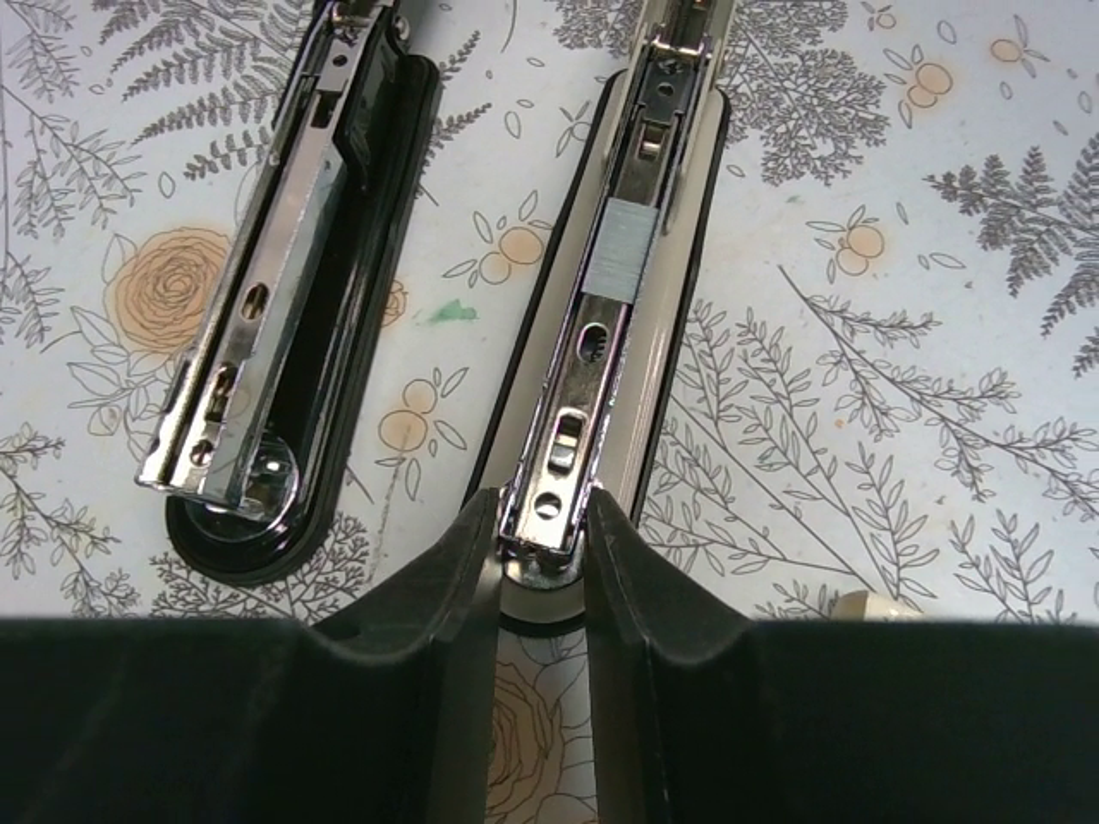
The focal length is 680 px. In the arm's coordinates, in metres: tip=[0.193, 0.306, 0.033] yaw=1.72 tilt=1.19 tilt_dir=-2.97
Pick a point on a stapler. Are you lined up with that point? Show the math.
Stapler: at (249, 447)
Where the gripper would land if lowered vertically: (543, 506)
Offset right in the picture: about -0.067 m
Offset up in the picture: about 0.013 m
Picture right, in the arm's axes = (cos(yaw), sin(yaw)) = (cos(1.72), sin(1.72)) = (-0.149, 0.989)
Picture up, in the arm's axes = (-sin(yaw), cos(yaw)) = (-0.989, -0.149)
Move = offset right * picture right + offset up * picture up = -0.067 * (-0.149, 0.989) + 0.013 * (-0.989, -0.149) = (-0.003, -0.068) m
Target = tip + move = (0.193, 0.306) + (-0.003, -0.068) = (0.190, 0.238) m
Distance to move = sqrt((-0.003)^2 + (-0.068)^2) = 0.068 m
Lined up (within 0.02 m)? 0.068 >= 0.02, so no
